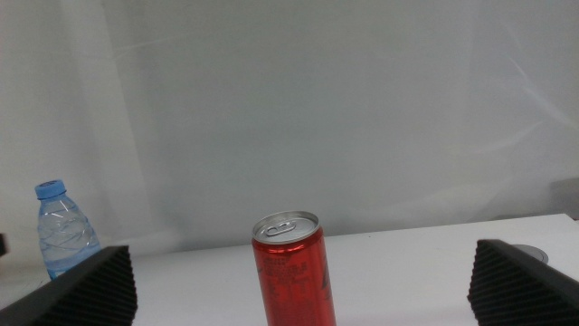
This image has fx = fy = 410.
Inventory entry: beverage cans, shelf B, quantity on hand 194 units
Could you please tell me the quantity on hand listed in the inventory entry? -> 194 units
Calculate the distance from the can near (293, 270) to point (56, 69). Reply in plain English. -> 18.2 inches or so.
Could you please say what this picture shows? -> A red can and a clear plastic bottle with a blue cap stand on a white surface, seen between two dark gripper fingers.
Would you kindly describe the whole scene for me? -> A red can with a silver top stands near the middle of a white surface, with a clear blue-capped bottle off to the left. A plain grey backdrop fills the area behind them. Two dark gripper fingers reach in from the lower left and right, and a small grey round object is partly hidden behind the right one.
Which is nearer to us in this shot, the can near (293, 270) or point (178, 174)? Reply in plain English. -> The can near (293, 270) sits closer.
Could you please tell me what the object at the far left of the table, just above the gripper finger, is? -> A clear plastic bottle
